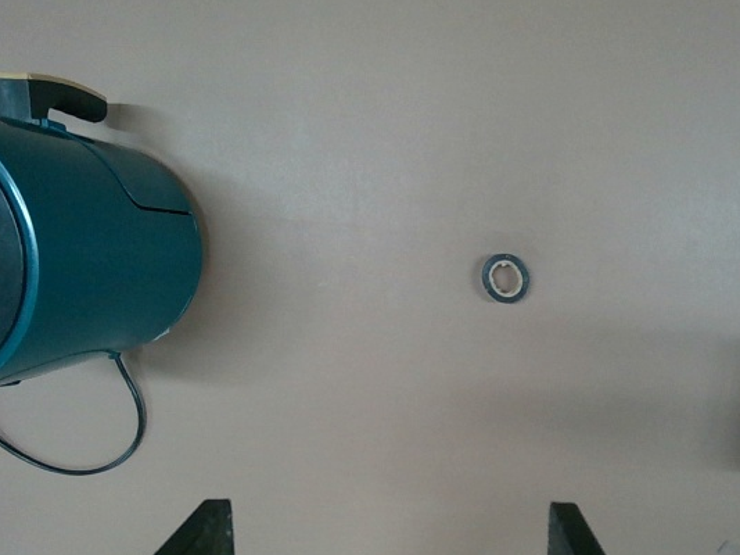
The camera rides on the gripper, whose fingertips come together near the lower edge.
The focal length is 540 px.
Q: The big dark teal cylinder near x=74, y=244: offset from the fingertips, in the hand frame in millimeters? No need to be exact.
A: left: 257 mm, up: 108 mm and forward: 251 mm
